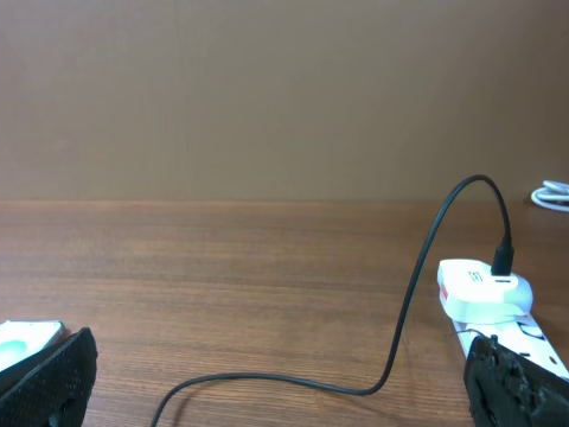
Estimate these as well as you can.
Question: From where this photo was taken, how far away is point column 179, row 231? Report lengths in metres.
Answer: 0.560 m

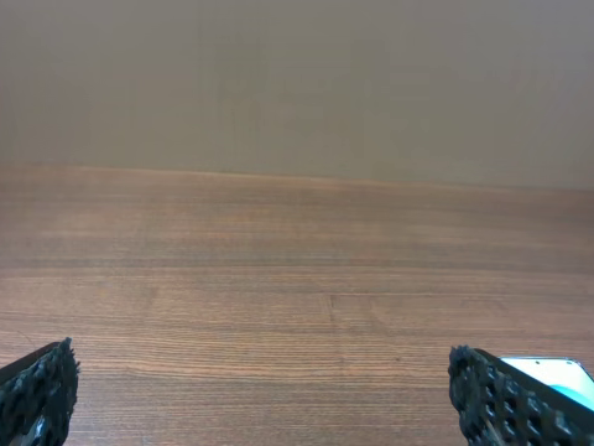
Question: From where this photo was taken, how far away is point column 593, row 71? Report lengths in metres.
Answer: 0.591 m

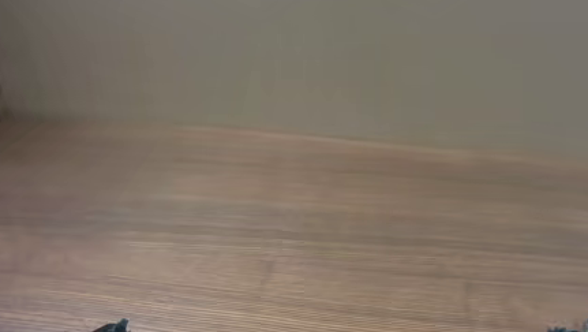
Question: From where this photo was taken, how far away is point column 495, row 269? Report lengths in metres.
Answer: 0.376 m

